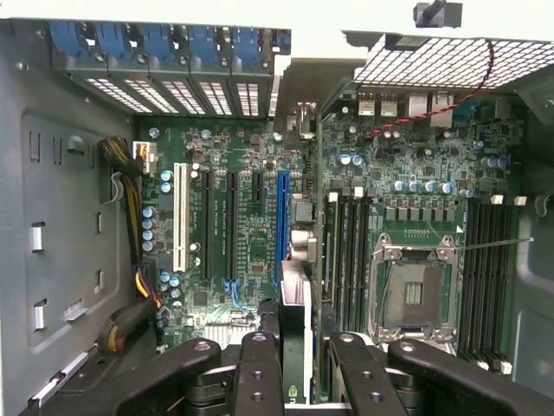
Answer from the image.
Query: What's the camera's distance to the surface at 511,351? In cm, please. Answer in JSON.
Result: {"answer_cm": 29.7}
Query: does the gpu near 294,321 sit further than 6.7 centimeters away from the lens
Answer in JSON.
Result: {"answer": true}
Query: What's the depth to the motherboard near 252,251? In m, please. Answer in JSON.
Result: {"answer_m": 0.284}
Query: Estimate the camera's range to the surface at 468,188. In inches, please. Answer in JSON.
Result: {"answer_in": 11.4}
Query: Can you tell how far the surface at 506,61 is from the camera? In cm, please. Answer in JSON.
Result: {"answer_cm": 19.2}
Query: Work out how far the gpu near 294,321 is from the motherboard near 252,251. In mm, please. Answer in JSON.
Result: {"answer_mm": 162}
